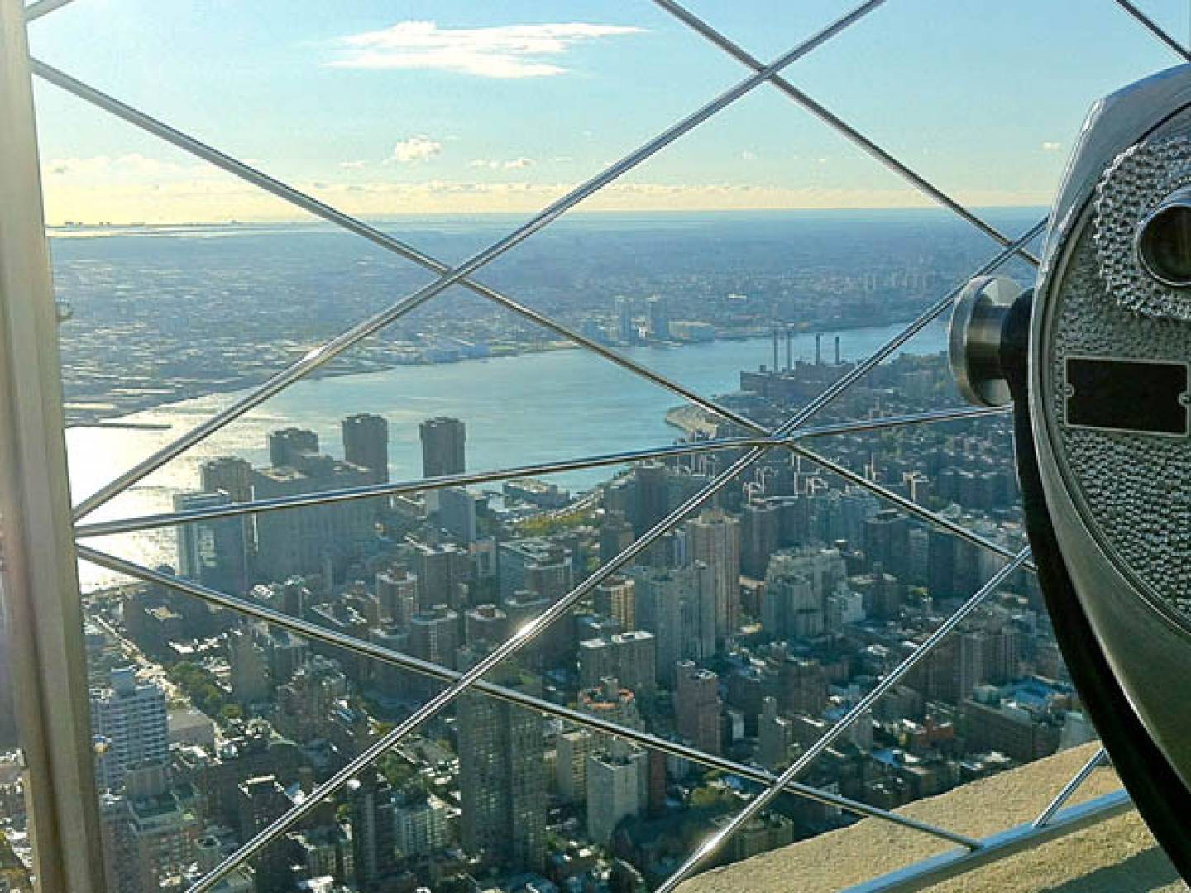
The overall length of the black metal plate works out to 6.1 cm.
